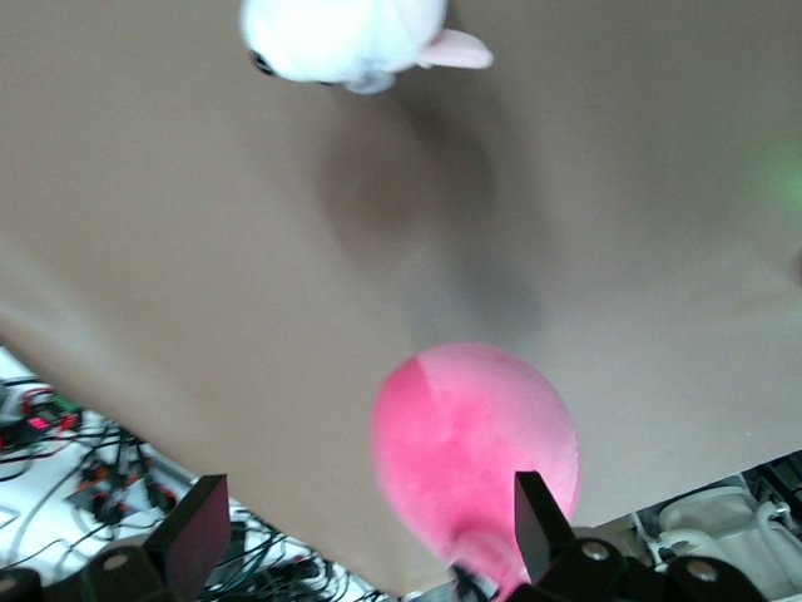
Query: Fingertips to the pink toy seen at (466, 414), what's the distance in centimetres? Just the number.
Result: 17.7
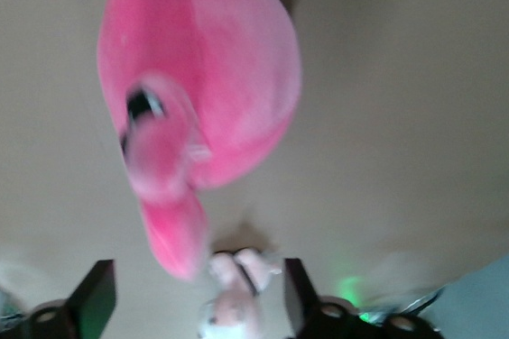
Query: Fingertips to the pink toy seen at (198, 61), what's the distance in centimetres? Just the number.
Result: 11.0
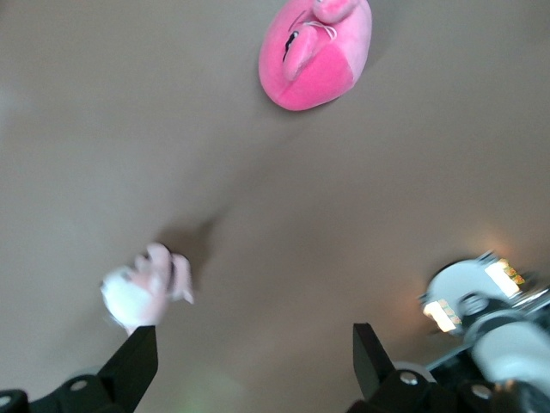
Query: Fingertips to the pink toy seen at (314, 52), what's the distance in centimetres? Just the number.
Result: 36.7
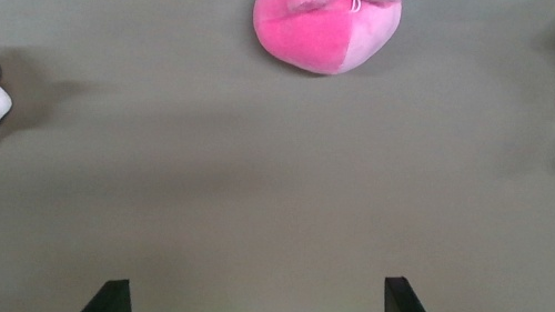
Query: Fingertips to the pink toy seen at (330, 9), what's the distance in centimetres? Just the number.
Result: 37.2
